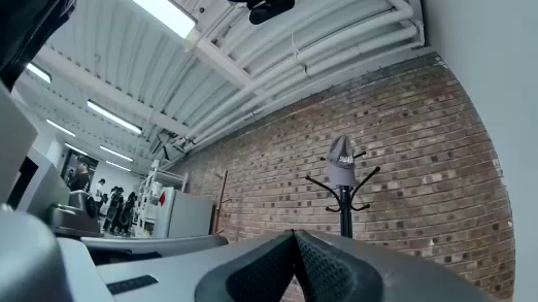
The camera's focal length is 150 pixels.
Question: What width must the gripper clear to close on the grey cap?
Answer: About 11.0cm across.

